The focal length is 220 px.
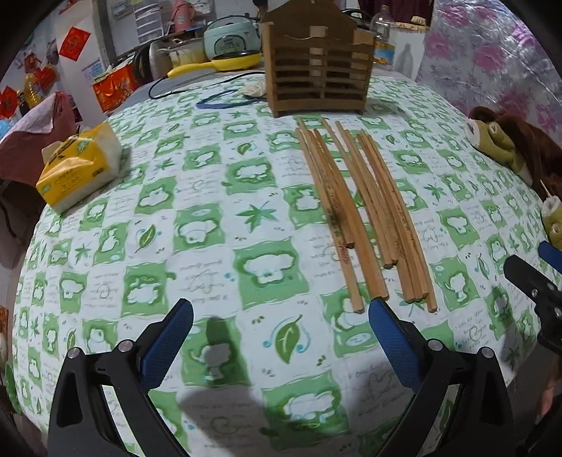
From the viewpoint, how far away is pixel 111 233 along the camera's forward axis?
0.160 metres

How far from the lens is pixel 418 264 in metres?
0.137

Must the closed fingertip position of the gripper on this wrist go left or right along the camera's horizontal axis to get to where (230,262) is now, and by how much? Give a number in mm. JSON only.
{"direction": "left", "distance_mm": 36}

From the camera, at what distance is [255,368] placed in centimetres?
10.8

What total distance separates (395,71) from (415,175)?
0.752 meters

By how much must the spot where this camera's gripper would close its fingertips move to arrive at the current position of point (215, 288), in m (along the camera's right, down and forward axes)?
(-0.044, -0.002, 0.006)

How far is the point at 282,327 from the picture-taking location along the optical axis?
12.3cm

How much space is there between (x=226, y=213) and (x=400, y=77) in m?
0.771

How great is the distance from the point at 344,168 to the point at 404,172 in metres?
0.072

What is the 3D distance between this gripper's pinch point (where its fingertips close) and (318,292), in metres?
0.024

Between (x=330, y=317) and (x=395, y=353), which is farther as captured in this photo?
(x=330, y=317)

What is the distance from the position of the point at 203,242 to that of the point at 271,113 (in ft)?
0.717

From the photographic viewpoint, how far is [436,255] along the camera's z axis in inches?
5.73

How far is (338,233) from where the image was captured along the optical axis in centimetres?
15.6

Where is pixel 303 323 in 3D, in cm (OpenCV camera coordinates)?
(1.3, 5.1, 12.4)

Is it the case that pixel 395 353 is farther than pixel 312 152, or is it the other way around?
pixel 312 152

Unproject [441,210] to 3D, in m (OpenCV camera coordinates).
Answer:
(0.158, -0.029, 0.170)

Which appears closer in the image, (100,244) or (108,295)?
(108,295)

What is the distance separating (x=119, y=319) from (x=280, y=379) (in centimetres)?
12.2

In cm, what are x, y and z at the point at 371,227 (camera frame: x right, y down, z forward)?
(7.1, -1.0, 16.1)

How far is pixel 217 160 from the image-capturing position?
0.208m

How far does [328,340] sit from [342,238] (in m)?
0.073

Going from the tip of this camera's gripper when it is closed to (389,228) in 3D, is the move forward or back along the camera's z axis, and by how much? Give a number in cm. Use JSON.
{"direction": "forward", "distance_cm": 2.6}

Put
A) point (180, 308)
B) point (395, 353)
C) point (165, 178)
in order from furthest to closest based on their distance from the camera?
1. point (165, 178)
2. point (180, 308)
3. point (395, 353)

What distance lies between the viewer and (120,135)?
0.902 ft

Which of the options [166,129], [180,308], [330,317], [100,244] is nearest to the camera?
[180,308]

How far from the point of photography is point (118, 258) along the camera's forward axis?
0.482ft
